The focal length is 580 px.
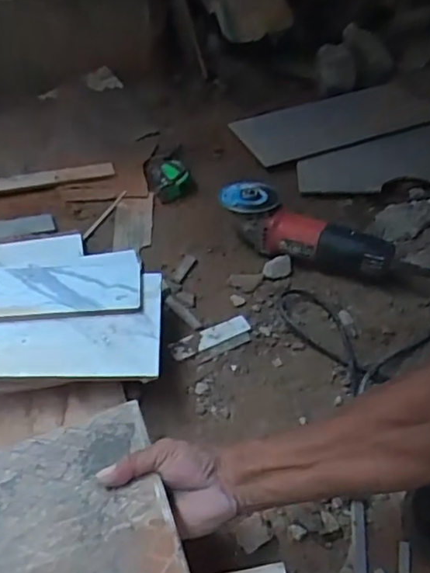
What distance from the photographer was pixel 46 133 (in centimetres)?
110.2

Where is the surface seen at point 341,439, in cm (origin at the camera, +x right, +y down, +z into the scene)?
(10.2, 12.3, 46.0)

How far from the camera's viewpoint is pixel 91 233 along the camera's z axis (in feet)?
3.010

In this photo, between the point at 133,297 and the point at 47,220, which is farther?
the point at 47,220

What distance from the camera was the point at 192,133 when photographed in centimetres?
116.9

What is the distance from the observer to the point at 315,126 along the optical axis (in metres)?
1.100

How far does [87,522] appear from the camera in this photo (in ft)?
1.498

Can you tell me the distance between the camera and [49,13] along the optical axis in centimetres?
104.2

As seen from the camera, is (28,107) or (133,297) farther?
(28,107)

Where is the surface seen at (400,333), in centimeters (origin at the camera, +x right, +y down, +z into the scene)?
(24.4, 6.2, 75.0)

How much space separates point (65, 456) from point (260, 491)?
0.187 metres

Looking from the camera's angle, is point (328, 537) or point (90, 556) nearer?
point (90, 556)

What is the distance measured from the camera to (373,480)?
1.470 ft

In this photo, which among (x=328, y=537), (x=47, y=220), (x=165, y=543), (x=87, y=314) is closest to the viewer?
(x=165, y=543)

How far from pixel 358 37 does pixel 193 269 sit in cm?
75.3

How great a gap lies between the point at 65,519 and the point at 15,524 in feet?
0.145

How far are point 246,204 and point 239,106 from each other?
1.453 ft

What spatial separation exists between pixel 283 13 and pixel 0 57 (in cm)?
56.5

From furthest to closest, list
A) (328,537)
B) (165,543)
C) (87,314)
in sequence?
(87,314)
(328,537)
(165,543)

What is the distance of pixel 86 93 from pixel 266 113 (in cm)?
35.2

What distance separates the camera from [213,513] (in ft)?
1.562

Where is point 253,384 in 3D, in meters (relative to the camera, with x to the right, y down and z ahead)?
(0.047, 0.120, 0.704)

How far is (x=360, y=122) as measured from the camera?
1.116m
